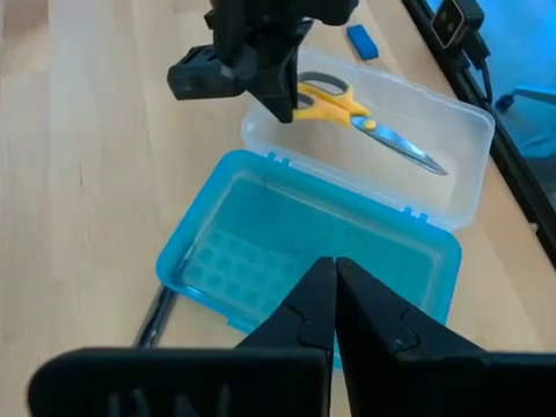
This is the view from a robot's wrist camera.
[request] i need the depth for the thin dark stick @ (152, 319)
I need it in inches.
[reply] 11.9 inches.
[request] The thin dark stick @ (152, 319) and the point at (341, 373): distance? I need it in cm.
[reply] 15.4 centimeters.
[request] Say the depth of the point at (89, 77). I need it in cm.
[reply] 41.1 centimeters.
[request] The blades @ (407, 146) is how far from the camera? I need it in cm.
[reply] 34.3 centimeters.
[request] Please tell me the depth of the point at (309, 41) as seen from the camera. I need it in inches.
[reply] 17.2 inches.
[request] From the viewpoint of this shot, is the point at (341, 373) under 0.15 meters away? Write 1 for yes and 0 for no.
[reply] 0
